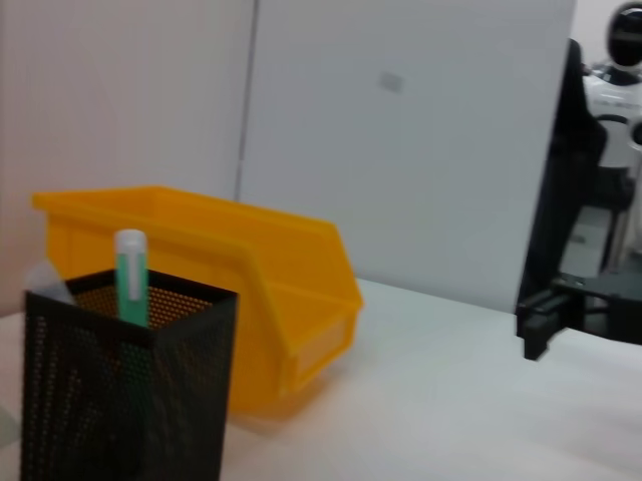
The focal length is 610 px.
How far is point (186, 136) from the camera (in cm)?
73.3
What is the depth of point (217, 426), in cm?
31.5
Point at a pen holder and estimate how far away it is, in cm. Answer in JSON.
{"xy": [126, 386], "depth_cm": 25.7}
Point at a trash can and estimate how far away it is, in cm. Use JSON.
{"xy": [250, 290], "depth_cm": 38.1}
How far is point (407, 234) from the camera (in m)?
0.805
